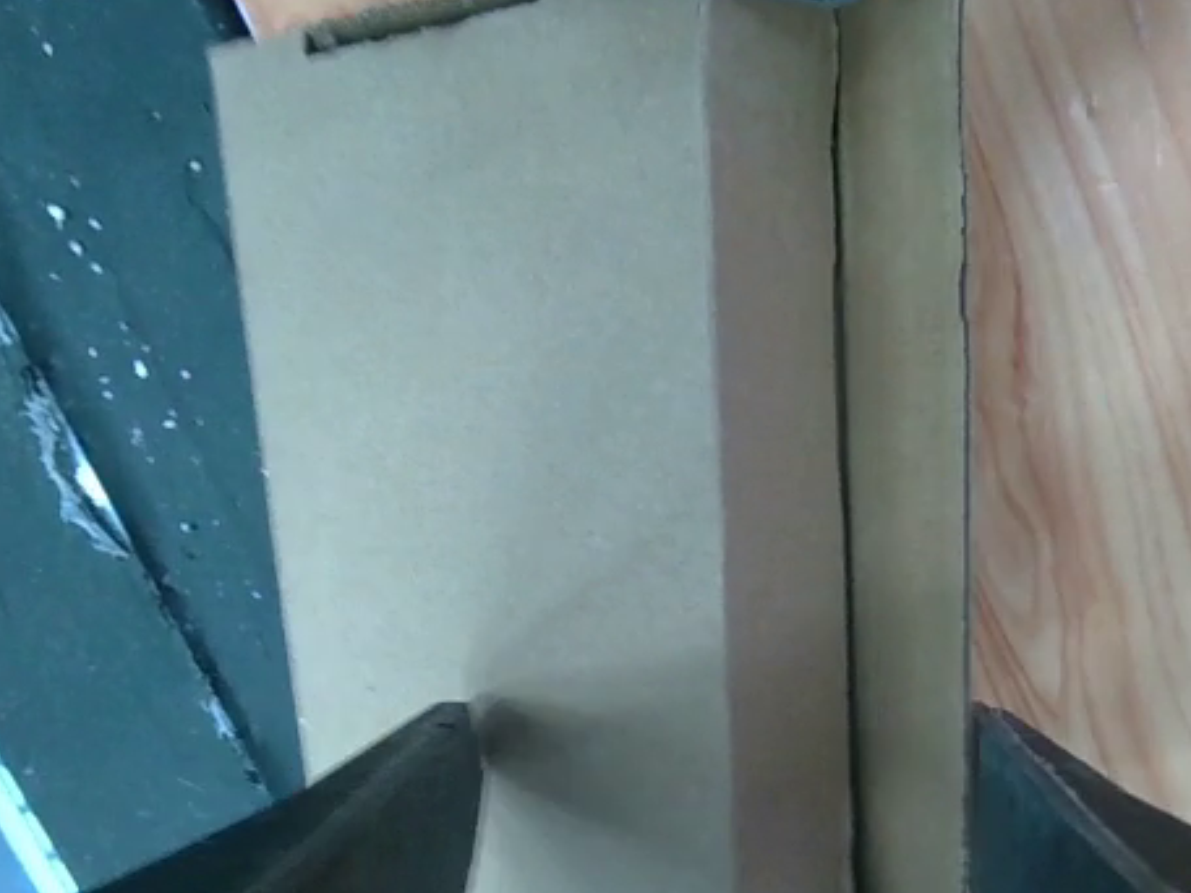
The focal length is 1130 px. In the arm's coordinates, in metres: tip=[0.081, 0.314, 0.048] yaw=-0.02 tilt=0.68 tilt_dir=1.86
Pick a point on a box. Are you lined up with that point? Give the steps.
Box: pixel (596, 184)
Spot straight below the gripper: (675, 732)
Error right in the picture ≈ -0.004 m
Error up in the picture ≈ 0.068 m
Picture right, in the arm's axes = (cos(yaw), sin(yaw)) = (cos(-0.02), sin(-0.02)) = (1.000, -0.020)
Picture up, in the arm's axes = (-sin(yaw), cos(yaw)) = (0.020, 1.000)
Move = error right × picture right + error up × picture up = -0.004 × (1.000, -0.020) + 0.068 × (0.020, 1.000) = (-0.003, 0.068) m
Goal = tip + move = (0.081, 0.314) + (-0.003, 0.068) = (0.078, 0.382) m
Distance to move = √((-0.003)² + 0.068²) = 0.068 m
Lined up (within 0.02 m)? 0.068 ≥ 0.02, so no
